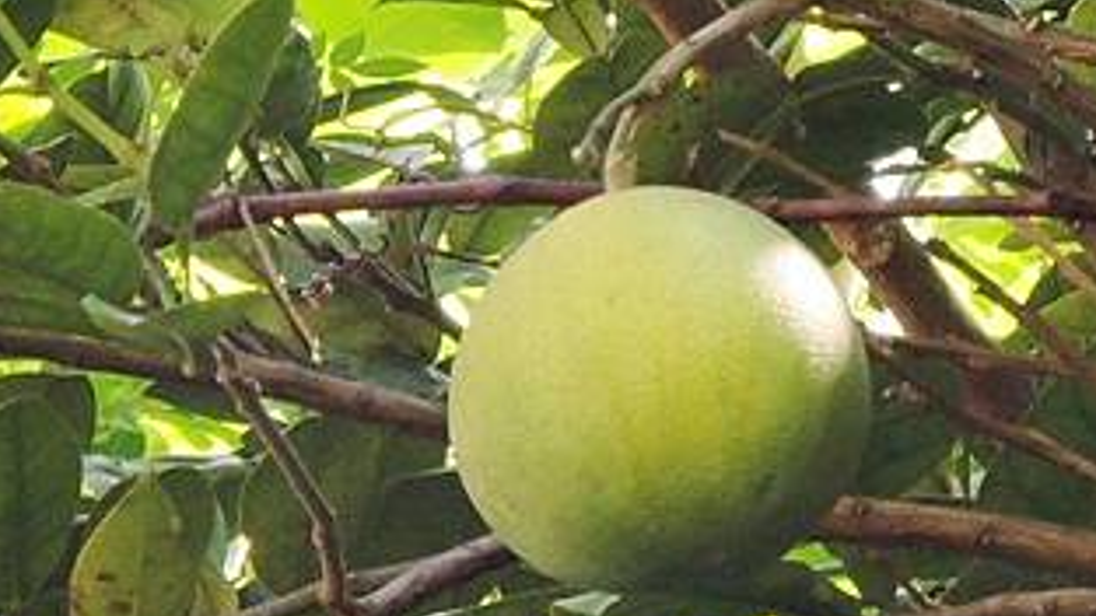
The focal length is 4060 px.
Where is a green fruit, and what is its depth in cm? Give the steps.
Position in the image: (660, 393)
Edge pixels: (467, 488), (842, 302)
Apparent size = √((842 − 467)² + (488 − 302)²) = 419 px
Real size ≈ 12.3 cm
Depth = focal length × real size ÷ apparent size = 4060 × 12.3 ÷ 419 = 119.2 cm
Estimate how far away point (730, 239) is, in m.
1.220
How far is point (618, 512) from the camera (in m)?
1.193
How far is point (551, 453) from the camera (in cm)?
119.8
